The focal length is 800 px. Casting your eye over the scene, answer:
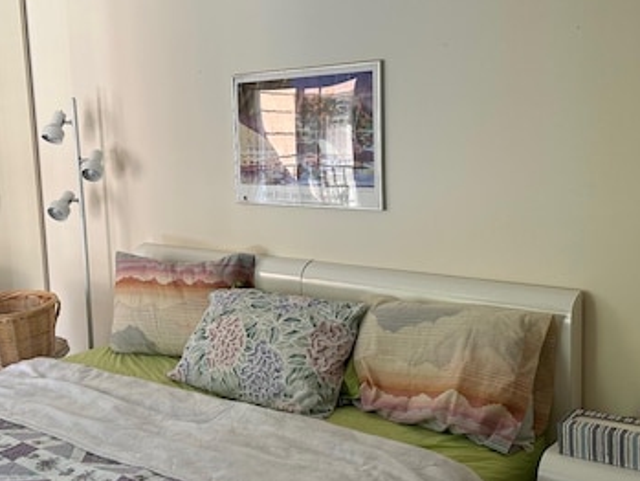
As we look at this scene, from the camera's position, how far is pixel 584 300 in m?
2.38

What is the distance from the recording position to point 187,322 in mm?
2914

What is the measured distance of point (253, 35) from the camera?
3010 millimetres

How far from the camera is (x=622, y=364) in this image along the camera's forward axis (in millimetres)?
2347

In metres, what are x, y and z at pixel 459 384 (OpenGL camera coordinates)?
(0.39, -0.40, -2.29)

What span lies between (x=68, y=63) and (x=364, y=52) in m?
1.66

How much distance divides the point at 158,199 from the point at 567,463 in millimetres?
2017

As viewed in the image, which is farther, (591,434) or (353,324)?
(353,324)

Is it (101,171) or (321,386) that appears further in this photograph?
(101,171)

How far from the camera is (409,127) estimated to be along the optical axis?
2649mm

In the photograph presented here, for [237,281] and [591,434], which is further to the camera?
[237,281]

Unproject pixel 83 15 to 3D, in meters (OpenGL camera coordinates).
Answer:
(-1.08, 1.03, -3.57)

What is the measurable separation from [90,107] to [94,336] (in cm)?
109

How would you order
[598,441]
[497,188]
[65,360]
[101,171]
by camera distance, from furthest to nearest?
[101,171], [65,360], [497,188], [598,441]

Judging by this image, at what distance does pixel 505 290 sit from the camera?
2.46m

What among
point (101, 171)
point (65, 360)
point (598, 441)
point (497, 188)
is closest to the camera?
point (598, 441)

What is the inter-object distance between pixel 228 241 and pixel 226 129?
0.45 metres

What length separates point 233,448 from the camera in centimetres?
214

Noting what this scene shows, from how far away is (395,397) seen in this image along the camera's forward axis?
2.39 m

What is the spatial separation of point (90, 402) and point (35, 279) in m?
1.67

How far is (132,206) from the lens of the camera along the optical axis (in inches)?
139

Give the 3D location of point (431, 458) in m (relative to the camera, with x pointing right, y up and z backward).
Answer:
(0.28, -0.55, -2.07)

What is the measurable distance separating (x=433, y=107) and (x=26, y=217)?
7.41 ft
